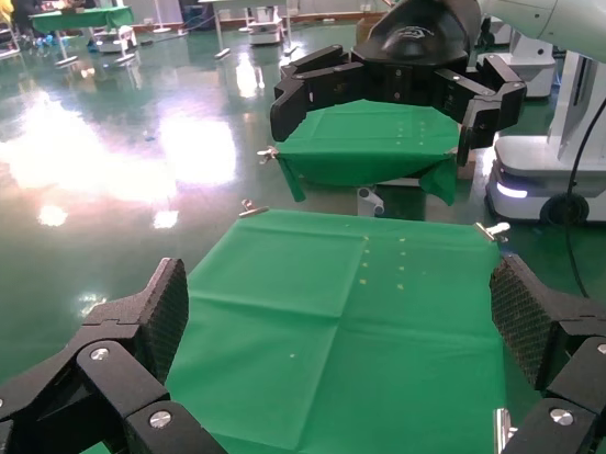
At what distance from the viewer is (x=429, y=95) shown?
33.1 cm

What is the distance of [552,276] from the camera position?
5.767 ft

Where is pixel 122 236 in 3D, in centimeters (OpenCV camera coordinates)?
(-80.8, 4.3, 214.3)

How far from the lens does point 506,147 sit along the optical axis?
2180 mm

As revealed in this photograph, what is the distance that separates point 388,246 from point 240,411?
1.673ft

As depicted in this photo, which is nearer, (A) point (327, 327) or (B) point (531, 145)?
(A) point (327, 327)

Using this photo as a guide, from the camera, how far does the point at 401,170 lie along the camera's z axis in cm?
158.9

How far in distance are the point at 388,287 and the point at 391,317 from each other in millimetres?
82

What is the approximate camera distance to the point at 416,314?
0.849 metres

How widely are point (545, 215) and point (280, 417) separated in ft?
5.932

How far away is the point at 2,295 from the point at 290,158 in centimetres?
119.5

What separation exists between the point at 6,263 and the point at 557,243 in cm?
226.0

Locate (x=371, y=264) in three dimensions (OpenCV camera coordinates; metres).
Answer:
(0.140, 0.078, 0.977)

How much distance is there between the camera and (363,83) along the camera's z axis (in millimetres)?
339

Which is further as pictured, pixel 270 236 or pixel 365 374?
pixel 270 236

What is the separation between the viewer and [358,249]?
3.356 ft

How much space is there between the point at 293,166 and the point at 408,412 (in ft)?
3.560

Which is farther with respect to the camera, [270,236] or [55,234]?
[55,234]

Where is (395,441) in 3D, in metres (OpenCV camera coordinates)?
(0.125, 0.290, 0.629)

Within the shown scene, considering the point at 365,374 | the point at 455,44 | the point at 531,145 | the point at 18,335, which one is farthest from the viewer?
the point at 531,145

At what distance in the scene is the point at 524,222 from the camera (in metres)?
2.101

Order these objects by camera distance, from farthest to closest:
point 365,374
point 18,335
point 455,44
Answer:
point 18,335, point 365,374, point 455,44

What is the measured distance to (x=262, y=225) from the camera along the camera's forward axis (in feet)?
3.589
